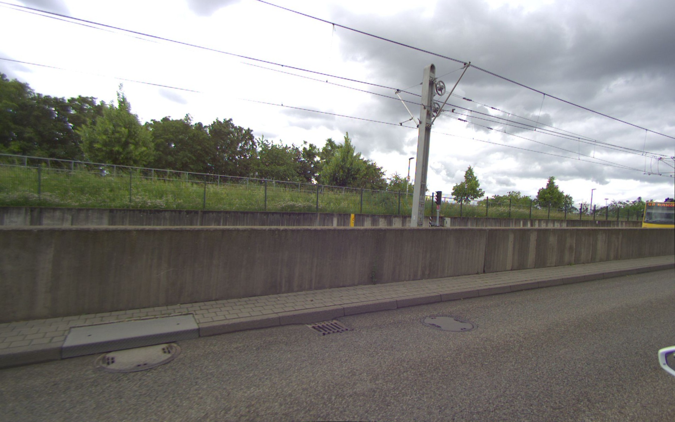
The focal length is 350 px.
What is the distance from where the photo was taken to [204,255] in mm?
5004

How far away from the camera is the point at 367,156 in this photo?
59.2 m

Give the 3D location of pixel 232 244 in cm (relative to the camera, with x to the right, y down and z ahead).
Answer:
(-162, 45, 519)

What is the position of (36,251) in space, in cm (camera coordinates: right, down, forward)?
(-353, 42, 403)

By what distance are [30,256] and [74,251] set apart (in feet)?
1.36

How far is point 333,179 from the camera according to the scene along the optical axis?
26.1 meters

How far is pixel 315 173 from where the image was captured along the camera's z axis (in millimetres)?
59054

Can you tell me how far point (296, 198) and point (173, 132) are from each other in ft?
85.2

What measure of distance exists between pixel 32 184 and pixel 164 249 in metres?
11.2

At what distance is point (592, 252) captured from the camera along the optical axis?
1097 centimetres

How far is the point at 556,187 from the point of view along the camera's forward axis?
137 ft

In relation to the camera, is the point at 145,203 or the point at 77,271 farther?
the point at 145,203

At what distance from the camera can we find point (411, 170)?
517 inches

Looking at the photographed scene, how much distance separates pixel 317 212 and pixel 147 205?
22.3ft

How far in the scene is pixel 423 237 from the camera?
23.5 feet

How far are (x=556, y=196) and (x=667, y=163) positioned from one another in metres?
11.7

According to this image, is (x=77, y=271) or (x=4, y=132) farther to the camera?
(x=4, y=132)

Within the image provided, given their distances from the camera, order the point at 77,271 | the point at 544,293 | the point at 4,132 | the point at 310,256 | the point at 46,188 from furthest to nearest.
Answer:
the point at 4,132
the point at 46,188
the point at 544,293
the point at 310,256
the point at 77,271

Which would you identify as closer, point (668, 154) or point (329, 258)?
point (329, 258)

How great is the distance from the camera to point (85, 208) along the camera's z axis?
1145cm

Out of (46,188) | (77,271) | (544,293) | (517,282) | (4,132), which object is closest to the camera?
(77,271)

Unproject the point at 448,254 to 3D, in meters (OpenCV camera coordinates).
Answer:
(2.37, 0.86, 7.59)

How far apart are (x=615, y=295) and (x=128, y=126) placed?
21.6m
